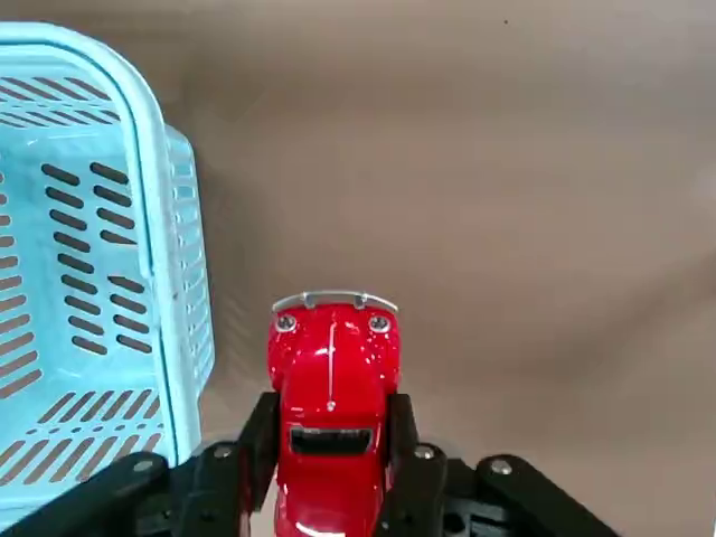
Q: Work out how far the point at 17,120 is from the camera's viewpoint. Give it in centimeters. Roughly is fine.
A: 36 cm
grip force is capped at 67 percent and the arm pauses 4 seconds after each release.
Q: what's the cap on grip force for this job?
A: the grip force is capped at 67 percent.
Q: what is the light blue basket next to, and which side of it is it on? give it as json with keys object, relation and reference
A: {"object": "light blue basket", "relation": "to the left of", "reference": "red toy car"}
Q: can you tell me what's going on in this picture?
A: a black gripper is holding a shiny red toy car beside a light blue plastic basket on a plain brownish surface.
